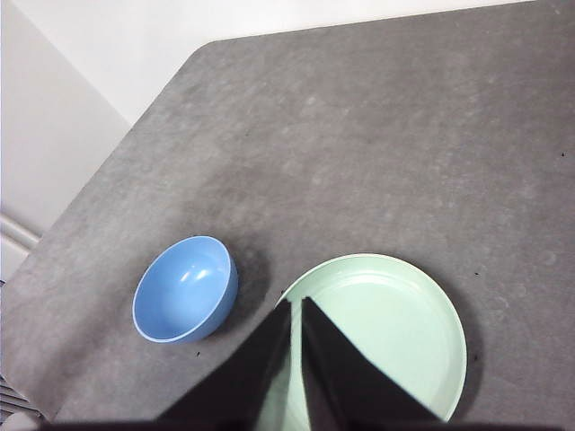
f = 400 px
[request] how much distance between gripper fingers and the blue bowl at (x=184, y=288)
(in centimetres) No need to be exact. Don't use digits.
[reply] forty-four centimetres
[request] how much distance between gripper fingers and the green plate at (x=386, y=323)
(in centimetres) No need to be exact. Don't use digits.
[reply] thirty-one centimetres
